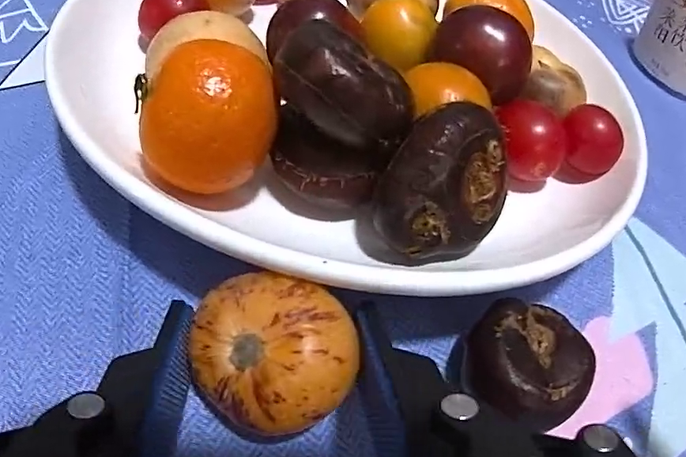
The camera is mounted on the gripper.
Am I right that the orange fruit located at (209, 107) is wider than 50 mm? No
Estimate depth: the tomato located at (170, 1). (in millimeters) Around 191 mm
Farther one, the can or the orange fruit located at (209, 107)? The can
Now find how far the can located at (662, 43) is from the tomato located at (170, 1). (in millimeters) Around 323 mm
